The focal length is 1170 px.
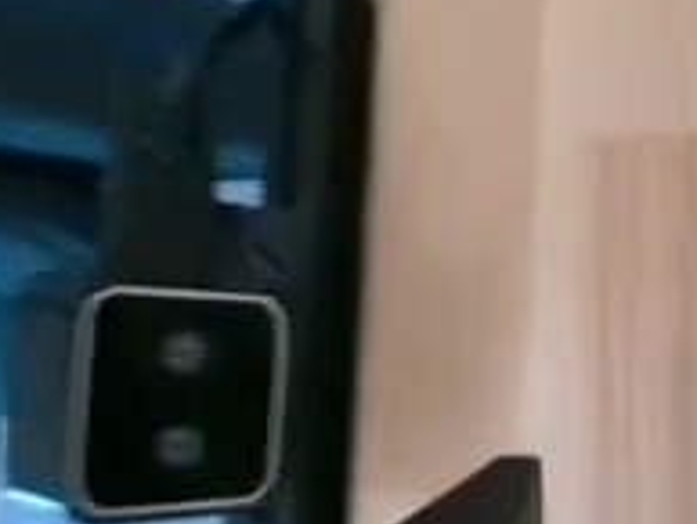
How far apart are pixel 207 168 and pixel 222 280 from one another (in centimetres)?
2.4

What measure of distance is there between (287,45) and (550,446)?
0.371 ft

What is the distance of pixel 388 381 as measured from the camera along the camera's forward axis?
0.829ft

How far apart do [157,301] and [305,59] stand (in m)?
0.066

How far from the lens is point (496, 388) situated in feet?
0.755

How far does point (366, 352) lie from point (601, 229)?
6.7cm

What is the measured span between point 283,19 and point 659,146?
105 mm

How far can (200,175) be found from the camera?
259 millimetres

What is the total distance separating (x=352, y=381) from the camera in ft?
0.857

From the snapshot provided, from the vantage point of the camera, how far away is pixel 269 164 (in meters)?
0.276

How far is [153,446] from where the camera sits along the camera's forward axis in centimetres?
24.1

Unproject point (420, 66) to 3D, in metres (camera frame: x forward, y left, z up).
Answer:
(0.251, -0.016, 0.041)

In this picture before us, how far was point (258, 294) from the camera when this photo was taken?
0.846 feet

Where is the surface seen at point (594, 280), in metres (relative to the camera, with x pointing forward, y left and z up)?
(0.214, -0.045, -0.003)

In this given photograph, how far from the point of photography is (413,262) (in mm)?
249

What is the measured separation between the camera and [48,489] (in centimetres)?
23.5

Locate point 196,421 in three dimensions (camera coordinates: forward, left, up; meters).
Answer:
(0.245, 0.028, -0.031)
